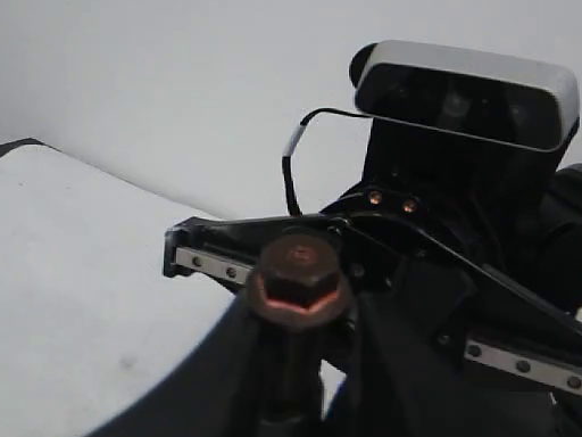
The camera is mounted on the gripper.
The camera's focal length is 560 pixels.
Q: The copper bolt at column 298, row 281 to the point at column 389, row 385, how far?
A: It's about 2.5cm.
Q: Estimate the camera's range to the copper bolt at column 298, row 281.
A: About 10.3cm.
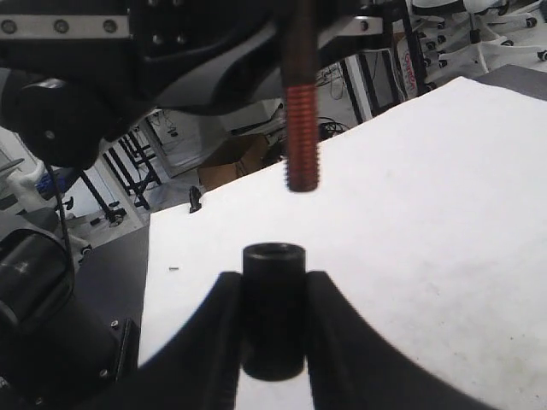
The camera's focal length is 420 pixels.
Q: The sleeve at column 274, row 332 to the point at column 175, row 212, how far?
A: It's about 63.2cm.
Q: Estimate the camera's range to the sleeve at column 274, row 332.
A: About 10.6cm.
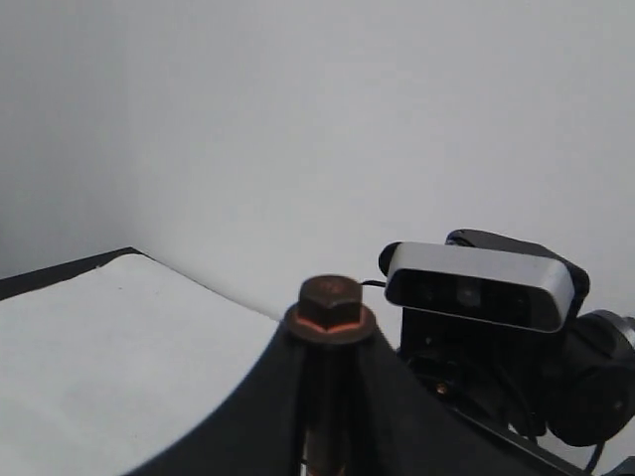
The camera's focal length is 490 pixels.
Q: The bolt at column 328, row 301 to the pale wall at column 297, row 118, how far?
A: It's about 55.4cm.
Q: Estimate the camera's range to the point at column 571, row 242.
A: About 55.6cm.
